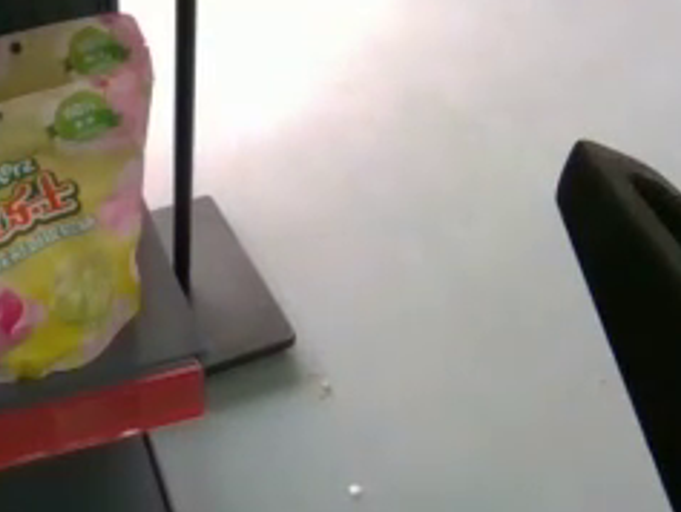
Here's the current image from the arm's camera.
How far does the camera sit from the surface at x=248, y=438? about 4.1ft
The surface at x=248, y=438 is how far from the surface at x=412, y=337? about 1.0ft
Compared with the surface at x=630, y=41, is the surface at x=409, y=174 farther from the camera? no
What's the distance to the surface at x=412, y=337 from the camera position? about 4.6ft
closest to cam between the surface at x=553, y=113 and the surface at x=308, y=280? the surface at x=308, y=280
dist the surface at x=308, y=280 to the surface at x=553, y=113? about 2.0ft
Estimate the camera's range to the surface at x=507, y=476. about 4.2ft
